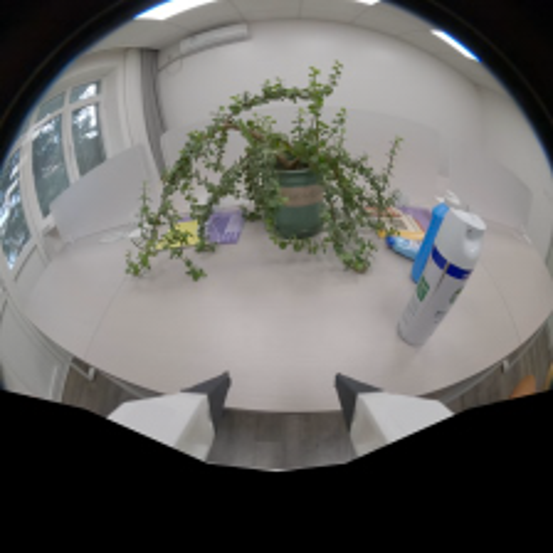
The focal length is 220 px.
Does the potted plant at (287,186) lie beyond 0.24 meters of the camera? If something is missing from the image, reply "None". Yep.
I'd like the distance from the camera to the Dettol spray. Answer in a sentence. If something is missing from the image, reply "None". From the viewpoint of this photo, the Dettol spray is 0.189 meters away.
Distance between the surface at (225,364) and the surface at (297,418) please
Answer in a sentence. From the surface at (225,364) to the surface at (297,418) it is 0.766 meters.
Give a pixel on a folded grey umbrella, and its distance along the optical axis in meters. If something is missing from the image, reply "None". None
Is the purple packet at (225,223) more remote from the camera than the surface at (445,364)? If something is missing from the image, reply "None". Yep.
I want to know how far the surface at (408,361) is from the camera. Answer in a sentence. Along the camera's viewing axis, the surface at (408,361) is 0.261 meters out.
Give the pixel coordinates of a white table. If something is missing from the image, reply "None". (248,334)
